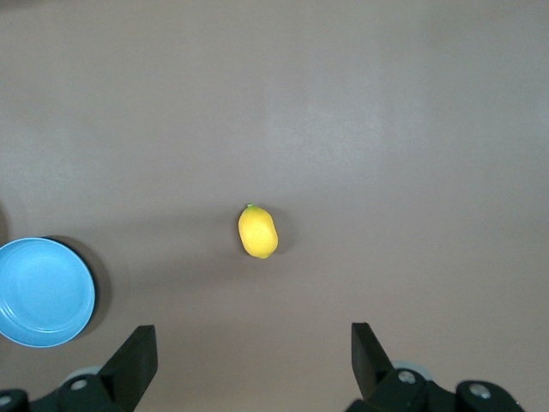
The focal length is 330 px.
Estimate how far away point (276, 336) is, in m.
0.608
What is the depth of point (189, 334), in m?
0.608
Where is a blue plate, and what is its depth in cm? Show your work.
Position in the image: (46, 282)
Endpoints: (47, 239), (47, 347)
Size in the image = 347 − 239 = 108 px
Real size ≈ 19.6 cm
Depth = focal length × real size / size in the image = 330 × 19.6 / 108 = 59.9 cm
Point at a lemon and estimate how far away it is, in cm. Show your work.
Position in the image: (256, 225)
Endpoints: (249, 203), (265, 257)
Size in the image = √((265 − 249)² + (257 − 203)²) = 56 px
Real size ≈ 9.4 cm
Depth = focal length × real size / size in the image = 330 × 9.4 / 56 = 55.4 cm
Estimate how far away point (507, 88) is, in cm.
56.2
